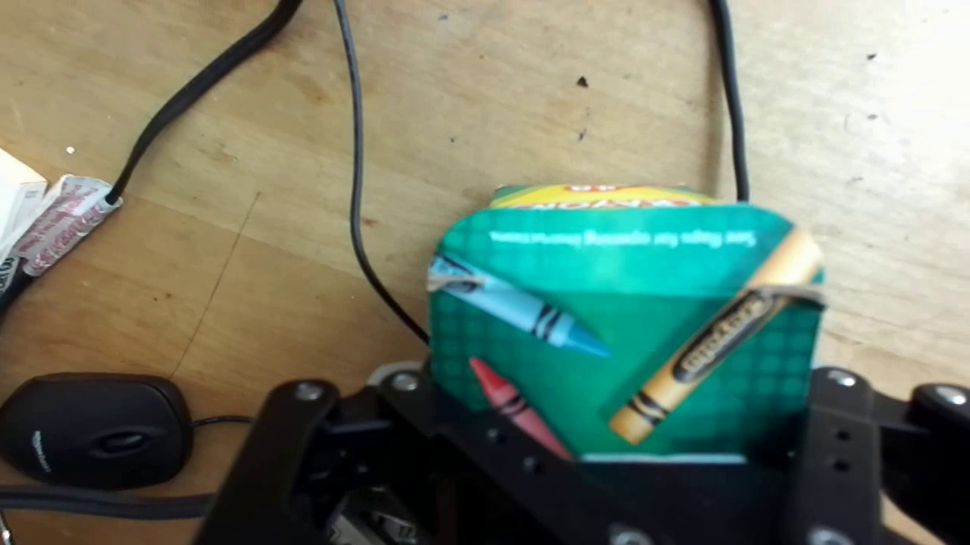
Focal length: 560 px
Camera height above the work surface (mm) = 232
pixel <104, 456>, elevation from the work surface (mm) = 27
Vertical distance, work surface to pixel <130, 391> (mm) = 16
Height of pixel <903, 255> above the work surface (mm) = 0
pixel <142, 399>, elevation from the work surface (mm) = 16
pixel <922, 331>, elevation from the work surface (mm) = 0
